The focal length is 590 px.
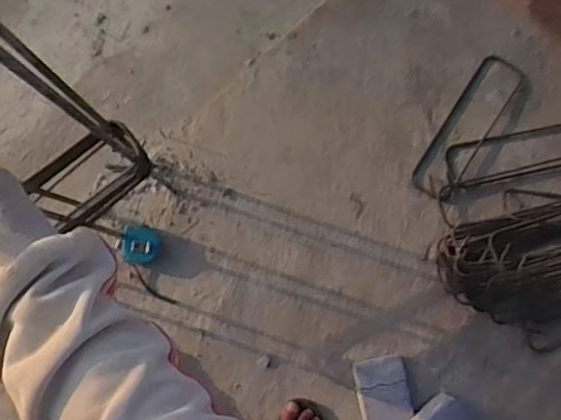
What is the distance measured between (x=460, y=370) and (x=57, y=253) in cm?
106.4

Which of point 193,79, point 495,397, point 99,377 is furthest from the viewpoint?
point 193,79

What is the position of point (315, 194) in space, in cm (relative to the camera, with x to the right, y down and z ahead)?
(7.6, -3.3, 127.5)

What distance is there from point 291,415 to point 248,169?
0.523 metres

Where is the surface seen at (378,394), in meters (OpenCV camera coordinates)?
(0.199, 0.375, 1.194)

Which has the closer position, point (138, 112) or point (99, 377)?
point (99, 377)

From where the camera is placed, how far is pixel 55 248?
331mm

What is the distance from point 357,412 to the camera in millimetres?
1202

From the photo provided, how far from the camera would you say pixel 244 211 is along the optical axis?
1278 millimetres

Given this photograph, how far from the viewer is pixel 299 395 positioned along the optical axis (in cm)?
123.0

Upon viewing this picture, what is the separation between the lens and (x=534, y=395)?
3.974 ft

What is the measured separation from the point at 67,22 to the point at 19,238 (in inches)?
46.13

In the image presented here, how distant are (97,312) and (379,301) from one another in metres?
0.976

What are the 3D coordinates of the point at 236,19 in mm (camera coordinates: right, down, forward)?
(-100, -437, 1353)

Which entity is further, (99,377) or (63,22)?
(63,22)

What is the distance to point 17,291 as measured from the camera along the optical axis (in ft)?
1.062

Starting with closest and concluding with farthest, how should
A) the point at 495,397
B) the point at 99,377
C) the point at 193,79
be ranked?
the point at 99,377 < the point at 495,397 < the point at 193,79

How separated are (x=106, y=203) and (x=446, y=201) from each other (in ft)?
2.335

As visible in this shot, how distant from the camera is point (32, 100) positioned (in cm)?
133.1

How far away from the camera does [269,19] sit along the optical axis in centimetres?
134.8

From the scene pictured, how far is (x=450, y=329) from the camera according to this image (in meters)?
1.241

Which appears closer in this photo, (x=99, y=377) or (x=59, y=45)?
(x=99, y=377)

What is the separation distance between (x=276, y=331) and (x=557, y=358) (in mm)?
584
